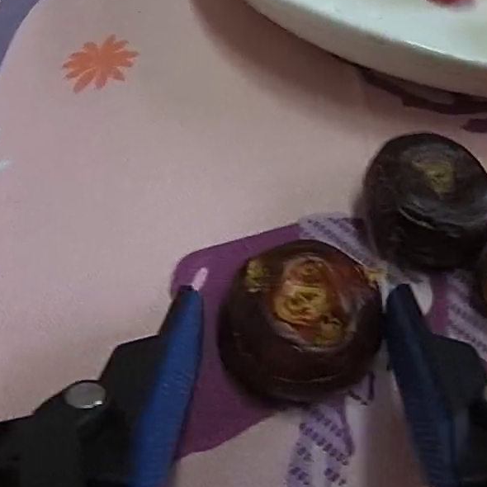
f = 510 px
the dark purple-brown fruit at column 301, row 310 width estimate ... 4 centimeters.
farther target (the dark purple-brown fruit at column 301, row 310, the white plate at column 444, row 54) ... The white plate.
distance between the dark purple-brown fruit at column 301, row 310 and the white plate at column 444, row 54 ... 9 centimeters.
